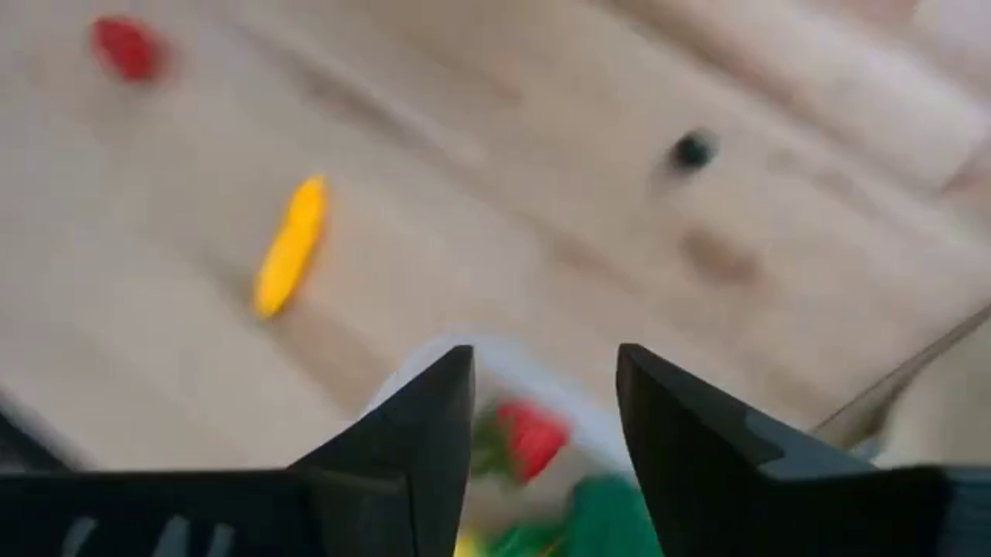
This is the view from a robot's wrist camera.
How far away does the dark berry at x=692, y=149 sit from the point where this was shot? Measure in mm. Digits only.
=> 206
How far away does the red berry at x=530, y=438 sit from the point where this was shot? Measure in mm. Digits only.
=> 215
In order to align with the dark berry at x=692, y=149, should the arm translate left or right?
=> right
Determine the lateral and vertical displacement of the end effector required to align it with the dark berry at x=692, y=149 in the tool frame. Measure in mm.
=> right by 66 / up by 33
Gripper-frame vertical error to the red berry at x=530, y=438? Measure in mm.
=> down by 83
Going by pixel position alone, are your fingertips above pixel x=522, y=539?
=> yes
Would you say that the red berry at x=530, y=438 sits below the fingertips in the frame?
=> yes
